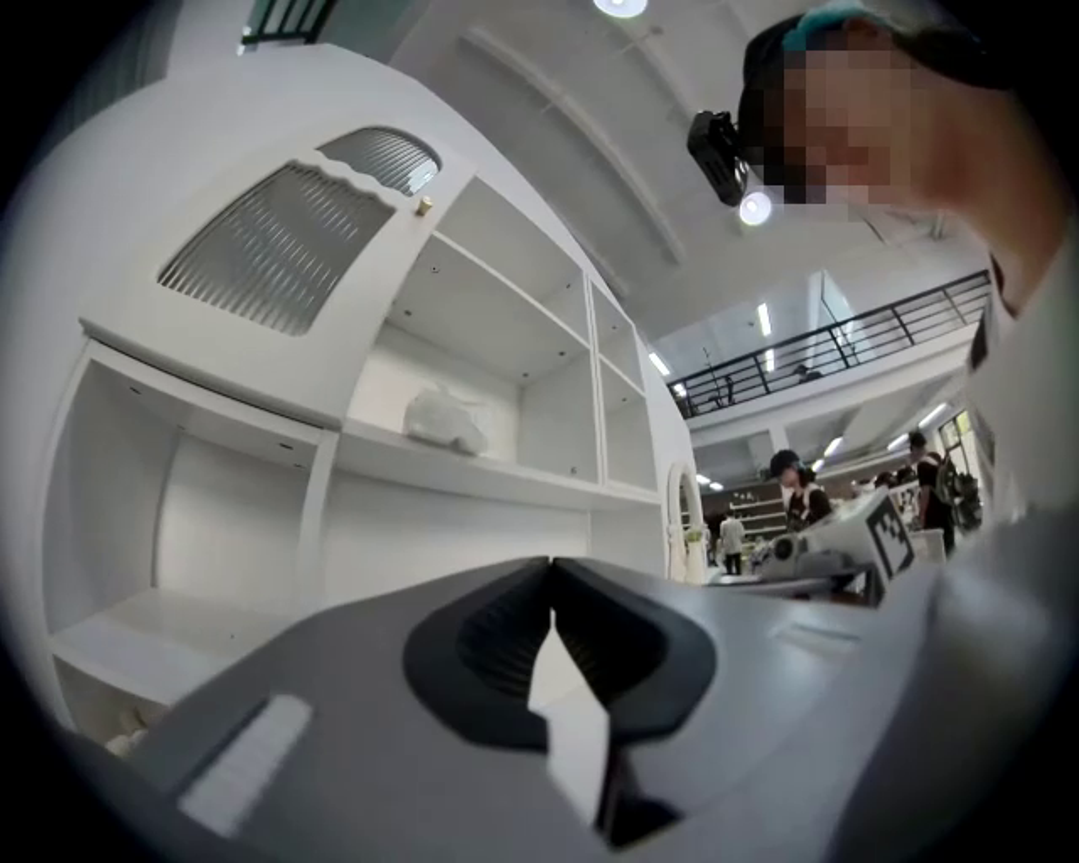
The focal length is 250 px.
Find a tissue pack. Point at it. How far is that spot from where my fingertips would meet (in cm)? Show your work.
Where the fingertips would meet: pixel (559, 546), depth ~ 11.0 cm
Tissue pack: pixel (440, 417), depth ~ 24.5 cm
Ahead = object depth - fingertip depth = 24.5 - 11.0 = 13.5 cm
Right of the fingertips ~ -11.0 cm
Down from the fingertips ~ -6.6 cm
Straight-line distance = sqrt(ahead**2 + right**2 + down**2) = sqrt(13.5**2 + (-11.0)**2 + (-6.6)**2) = 18.6 cm
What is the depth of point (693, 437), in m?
3.587
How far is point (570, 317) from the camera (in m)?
0.651
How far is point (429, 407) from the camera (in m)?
0.241
